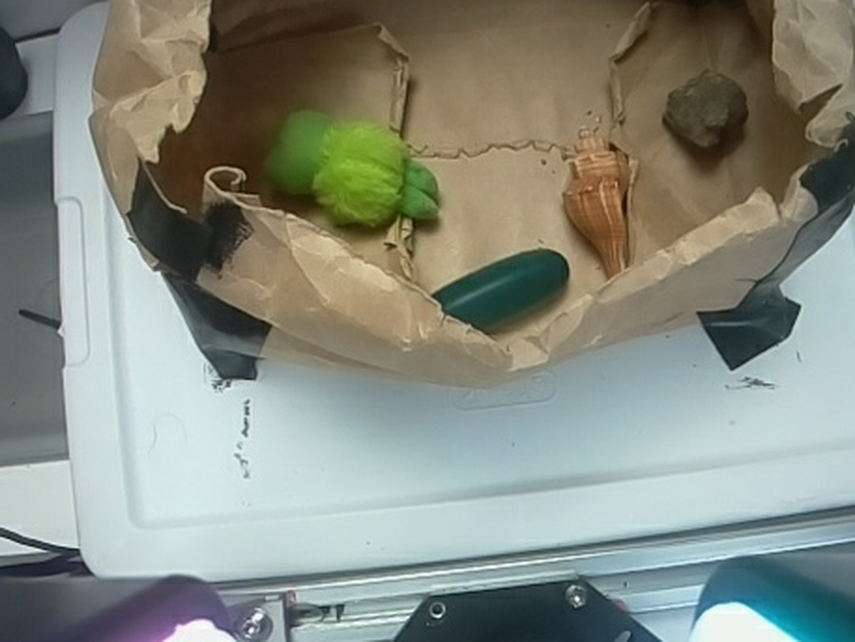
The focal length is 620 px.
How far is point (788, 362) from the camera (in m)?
0.288
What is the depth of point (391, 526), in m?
0.286
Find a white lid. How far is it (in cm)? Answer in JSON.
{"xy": [491, 448], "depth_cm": 28.7}
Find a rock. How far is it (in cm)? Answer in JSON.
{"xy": [704, 113], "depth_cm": 27.3}
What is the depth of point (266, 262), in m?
0.172
